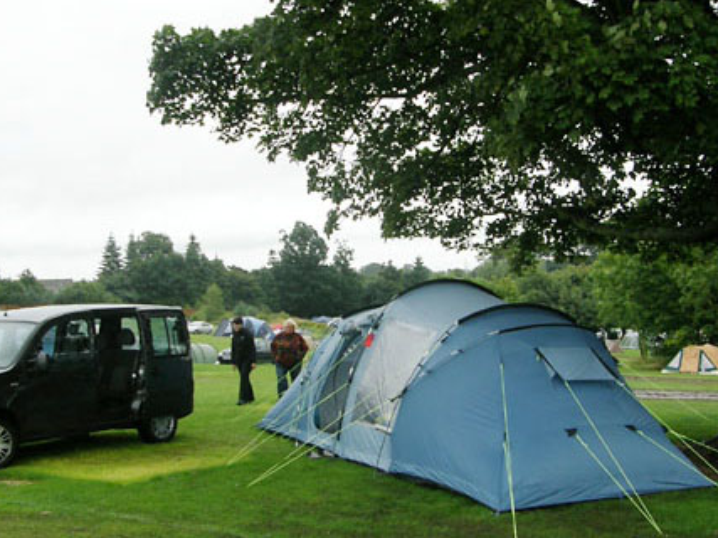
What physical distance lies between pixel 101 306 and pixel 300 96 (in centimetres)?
413

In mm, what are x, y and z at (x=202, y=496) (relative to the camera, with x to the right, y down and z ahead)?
(-1641, 2398, 8138)

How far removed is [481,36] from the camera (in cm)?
859

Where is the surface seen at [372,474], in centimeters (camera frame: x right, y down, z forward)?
(17, 249, 928)

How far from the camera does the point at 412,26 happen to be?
9.59 m

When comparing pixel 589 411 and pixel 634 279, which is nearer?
pixel 589 411

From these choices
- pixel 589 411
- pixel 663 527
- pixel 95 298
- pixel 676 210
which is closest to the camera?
pixel 663 527

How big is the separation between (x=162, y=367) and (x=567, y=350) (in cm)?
617

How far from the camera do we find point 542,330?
868cm

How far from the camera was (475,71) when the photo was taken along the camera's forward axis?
9.86m

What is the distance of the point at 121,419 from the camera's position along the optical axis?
11.1m

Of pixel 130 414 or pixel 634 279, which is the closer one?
pixel 130 414

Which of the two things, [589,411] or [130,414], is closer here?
[589,411]

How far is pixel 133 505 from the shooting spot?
305 inches

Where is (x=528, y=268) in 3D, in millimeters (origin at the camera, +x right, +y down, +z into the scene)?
(3028, -15, 13606)

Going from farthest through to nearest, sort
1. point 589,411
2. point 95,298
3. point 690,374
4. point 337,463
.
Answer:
point 95,298 → point 690,374 → point 337,463 → point 589,411

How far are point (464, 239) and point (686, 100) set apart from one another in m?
6.19

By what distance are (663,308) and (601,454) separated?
32.7 meters

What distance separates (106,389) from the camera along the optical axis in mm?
10887

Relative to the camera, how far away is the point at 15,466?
9.81 meters

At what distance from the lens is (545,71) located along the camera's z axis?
24.3 ft

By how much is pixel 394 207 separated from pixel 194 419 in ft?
20.0

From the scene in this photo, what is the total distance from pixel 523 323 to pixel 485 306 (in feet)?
2.61
